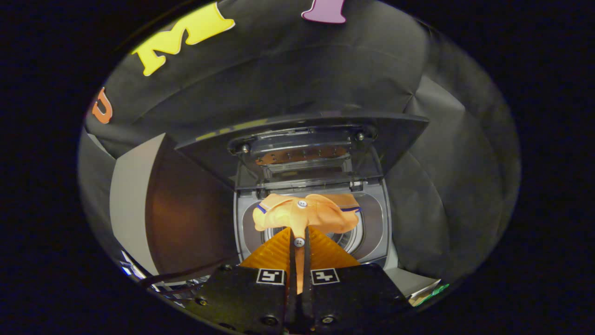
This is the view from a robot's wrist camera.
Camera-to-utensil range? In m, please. not in the image
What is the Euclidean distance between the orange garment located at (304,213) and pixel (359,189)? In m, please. 0.248 m
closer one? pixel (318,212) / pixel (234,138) pixel (318,212)
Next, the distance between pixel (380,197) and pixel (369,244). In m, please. 0.141 m
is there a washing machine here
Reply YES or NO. YES
